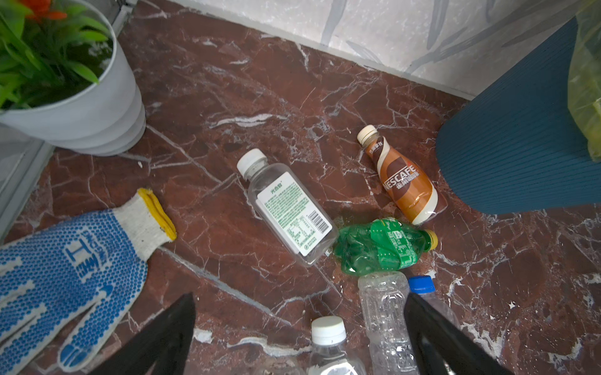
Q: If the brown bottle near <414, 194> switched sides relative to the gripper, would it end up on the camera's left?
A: Yes
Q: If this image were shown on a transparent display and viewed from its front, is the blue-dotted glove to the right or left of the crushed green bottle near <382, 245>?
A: Left
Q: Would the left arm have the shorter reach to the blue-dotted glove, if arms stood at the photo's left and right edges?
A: Yes
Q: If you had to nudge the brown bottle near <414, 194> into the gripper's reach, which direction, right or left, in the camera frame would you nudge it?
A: Left
